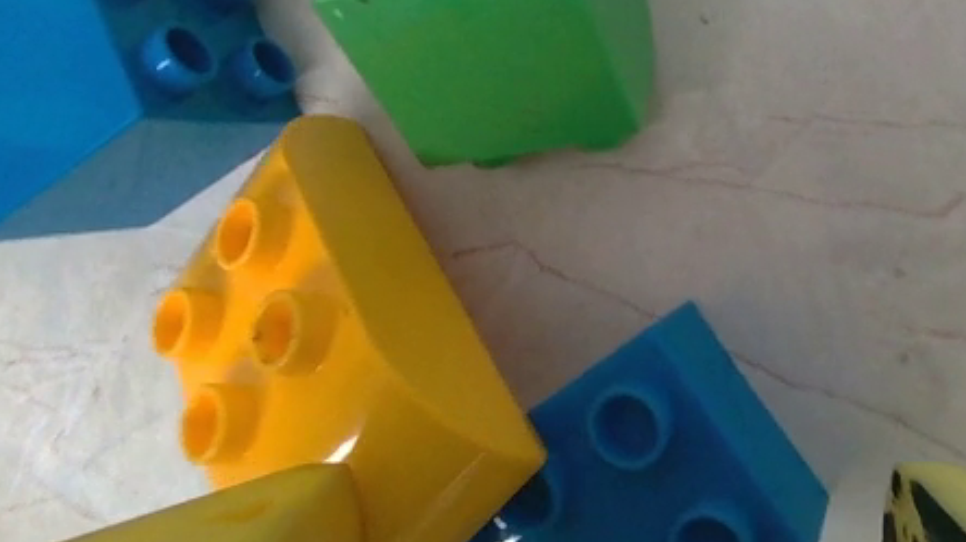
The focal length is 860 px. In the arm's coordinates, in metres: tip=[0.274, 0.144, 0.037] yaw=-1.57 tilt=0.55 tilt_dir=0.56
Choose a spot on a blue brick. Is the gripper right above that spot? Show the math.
Blue brick: at (662, 466)
Going straight down, the gripper lands at: (640, 486)
Gap right in the image ~ 0.003 m
Gap up in the image ~ 0.002 m
Image right, in the arm's axes = (cos(yaw), sin(yaw)) = (cos(-1.57), sin(-1.57)) = (0.001, -1.000)
Image up, in the arm's axes = (-sin(yaw), cos(yaw)) = (1.000, 0.001)
Move = gap right * image right + gap up * image up = 0.003 * (0.001, -1.000) + 0.002 * (1.000, 0.001) = (0.002, -0.003) m
Goal = tip + move = (0.274, 0.144) + (0.002, -0.003) = (0.276, 0.141) m
Length of the move = sqrt(0.002**2 + (-0.003)**2) = 0.004 m
Lined up (within 0.02 m)? 0.004 < 0.02, so yes
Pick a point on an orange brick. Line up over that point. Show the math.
Orange brick: at (336, 314)
Going straight down, the gripper lands at: (640, 486)
Gap right in the image ~ -0.032 m
Gap up in the image ~ 0.021 m
Image right, in the arm's axes = (cos(yaw), sin(yaw)) = (cos(-1.57), sin(-1.57)) = (0.001, -1.000)
Image up, in the arm's axes = (-sin(yaw), cos(yaw)) = (1.000, 0.001)
Move = gap right * image right + gap up * image up = -0.032 * (0.001, -1.000) + 0.021 * (1.000, 0.001) = (0.021, 0.032) m
Goal = tip + move = (0.274, 0.144) + (0.021, 0.032) = (0.295, 0.176) m
Length of the move = sqrt(0.021**2 + 0.032**2) = 0.038 m
Already lined up (within 0.02 m)? 0.038 >= 0.02, so no
